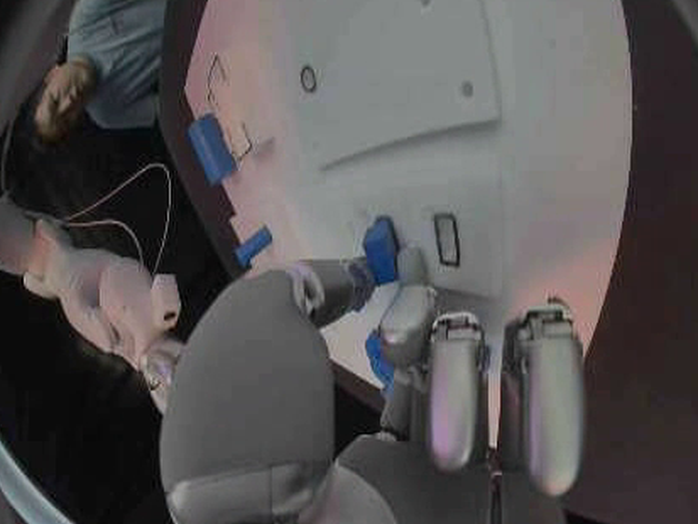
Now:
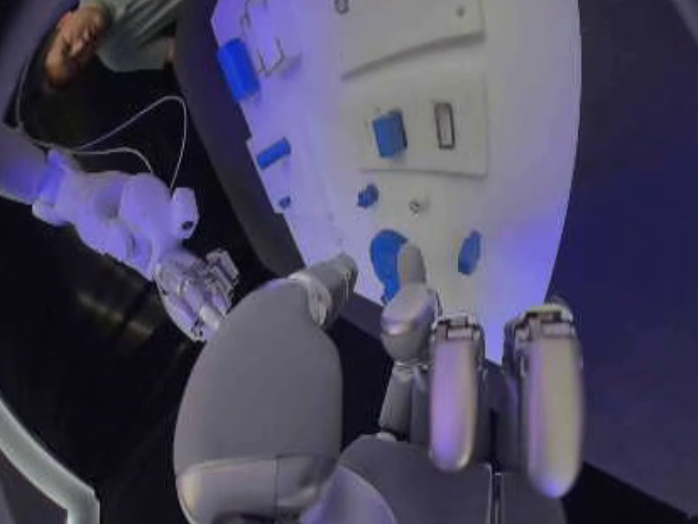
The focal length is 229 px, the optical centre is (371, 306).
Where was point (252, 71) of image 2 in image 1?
[227, 152]
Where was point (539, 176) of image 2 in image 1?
[564, 294]
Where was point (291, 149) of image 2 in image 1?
[273, 239]
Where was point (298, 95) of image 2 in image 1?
[275, 184]
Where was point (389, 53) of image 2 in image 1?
[373, 145]
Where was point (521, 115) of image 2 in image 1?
[546, 225]
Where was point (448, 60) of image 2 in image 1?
[450, 152]
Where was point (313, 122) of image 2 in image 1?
[294, 216]
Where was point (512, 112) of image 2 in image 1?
[535, 221]
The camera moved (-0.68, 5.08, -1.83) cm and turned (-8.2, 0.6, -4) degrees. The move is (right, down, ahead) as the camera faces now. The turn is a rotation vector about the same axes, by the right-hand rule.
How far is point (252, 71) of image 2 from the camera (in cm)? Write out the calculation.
In image 1: (227, 152)
Lens distortion: too large to triangulate
Depth by eye ≈ 18.8 cm
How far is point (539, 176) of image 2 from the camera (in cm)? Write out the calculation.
In image 1: (564, 294)
Lens distortion: too large to triangulate
Depth by eye ≈ 10.4 cm
